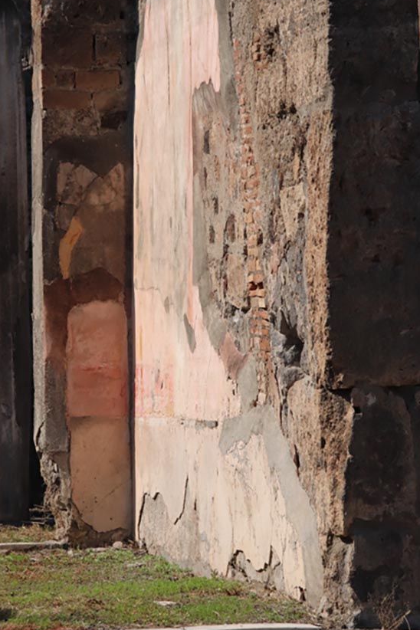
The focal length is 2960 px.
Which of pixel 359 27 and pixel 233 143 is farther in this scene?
pixel 233 143

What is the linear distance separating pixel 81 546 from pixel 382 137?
6.37 metres

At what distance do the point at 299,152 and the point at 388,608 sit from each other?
1604 millimetres

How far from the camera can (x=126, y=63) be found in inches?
617

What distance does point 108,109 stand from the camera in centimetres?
1568

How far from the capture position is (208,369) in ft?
40.8

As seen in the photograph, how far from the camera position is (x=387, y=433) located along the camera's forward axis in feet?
30.6

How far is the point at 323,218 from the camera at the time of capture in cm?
935

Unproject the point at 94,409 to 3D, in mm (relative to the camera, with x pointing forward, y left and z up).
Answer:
(15598, 608, -499)

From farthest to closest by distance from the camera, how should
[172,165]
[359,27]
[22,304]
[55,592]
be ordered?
[22,304]
[172,165]
[55,592]
[359,27]

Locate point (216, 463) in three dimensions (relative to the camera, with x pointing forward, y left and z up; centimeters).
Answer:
(1203, -3, -60)

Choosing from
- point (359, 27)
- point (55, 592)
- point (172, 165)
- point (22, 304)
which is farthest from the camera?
point (22, 304)

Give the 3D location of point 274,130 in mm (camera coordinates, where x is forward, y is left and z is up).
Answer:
(10355, -227, 645)

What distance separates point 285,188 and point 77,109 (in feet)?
18.1

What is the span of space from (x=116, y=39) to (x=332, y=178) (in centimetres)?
644

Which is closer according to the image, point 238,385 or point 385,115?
point 385,115

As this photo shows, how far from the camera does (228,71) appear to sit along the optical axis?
11830 millimetres

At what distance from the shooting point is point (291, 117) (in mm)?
10011

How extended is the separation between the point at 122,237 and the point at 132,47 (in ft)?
3.30

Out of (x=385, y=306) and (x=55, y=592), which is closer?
(x=385, y=306)

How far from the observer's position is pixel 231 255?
11.8 m

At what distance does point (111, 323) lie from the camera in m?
15.6

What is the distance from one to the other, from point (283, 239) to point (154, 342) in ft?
14.1
